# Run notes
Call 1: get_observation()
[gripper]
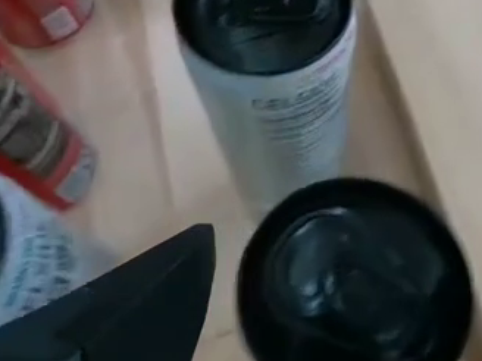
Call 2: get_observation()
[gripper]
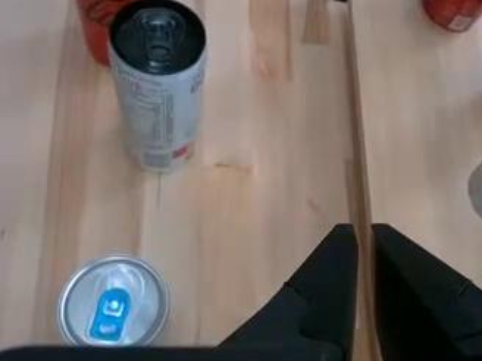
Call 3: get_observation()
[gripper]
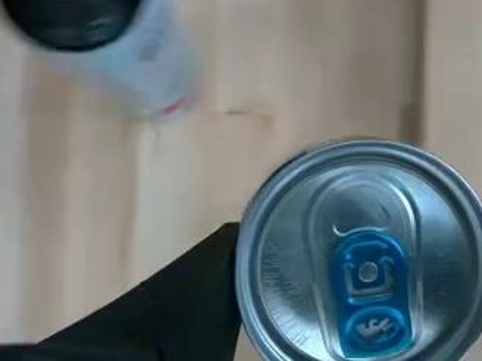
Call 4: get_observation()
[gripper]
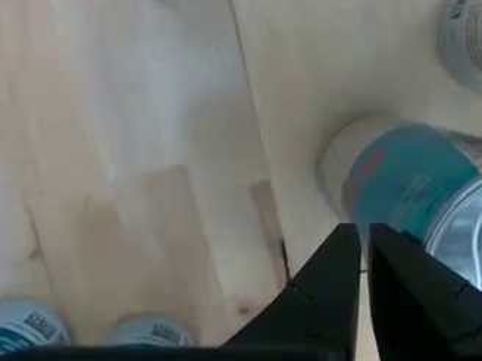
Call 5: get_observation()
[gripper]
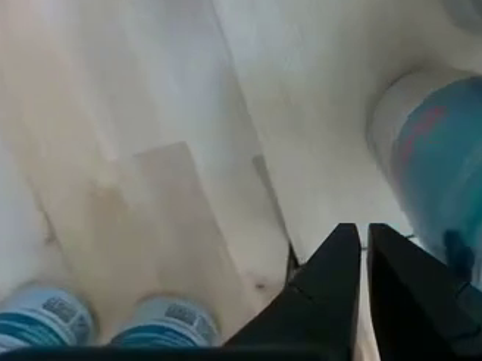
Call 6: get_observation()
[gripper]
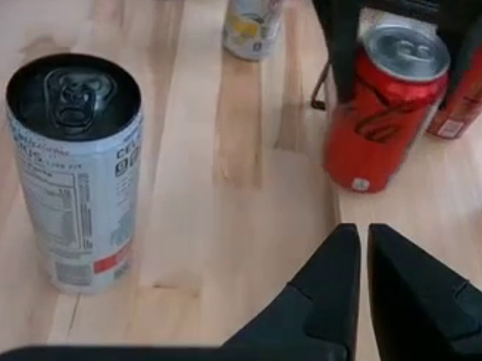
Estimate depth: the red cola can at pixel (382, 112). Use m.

0.278 m

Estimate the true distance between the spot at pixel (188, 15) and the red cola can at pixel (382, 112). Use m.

0.322 m

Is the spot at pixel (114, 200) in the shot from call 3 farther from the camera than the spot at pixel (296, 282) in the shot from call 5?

yes

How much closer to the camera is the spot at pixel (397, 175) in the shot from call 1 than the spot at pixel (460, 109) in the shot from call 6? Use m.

0.112 m

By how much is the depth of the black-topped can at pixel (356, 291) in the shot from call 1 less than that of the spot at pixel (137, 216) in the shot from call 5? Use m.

0.170 m

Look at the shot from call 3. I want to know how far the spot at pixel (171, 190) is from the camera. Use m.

0.333 m

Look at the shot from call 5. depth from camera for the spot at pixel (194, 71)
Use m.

0.248 m

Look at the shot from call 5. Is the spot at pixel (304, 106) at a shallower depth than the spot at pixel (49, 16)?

yes

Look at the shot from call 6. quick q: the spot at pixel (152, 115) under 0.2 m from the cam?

no

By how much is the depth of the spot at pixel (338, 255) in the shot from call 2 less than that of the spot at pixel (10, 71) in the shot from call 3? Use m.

0.257 m

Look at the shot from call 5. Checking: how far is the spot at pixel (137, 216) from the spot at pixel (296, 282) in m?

0.211 m

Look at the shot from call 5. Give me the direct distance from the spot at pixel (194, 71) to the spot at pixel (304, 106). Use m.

0.072 m

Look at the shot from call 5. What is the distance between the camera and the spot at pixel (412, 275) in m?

0.075 m

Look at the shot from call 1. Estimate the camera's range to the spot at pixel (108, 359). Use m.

0.068 m

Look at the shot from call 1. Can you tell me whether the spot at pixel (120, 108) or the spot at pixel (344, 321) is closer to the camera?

the spot at pixel (344, 321)

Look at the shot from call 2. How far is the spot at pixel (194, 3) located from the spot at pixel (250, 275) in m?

0.275 m

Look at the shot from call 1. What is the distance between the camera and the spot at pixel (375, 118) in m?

0.290 m

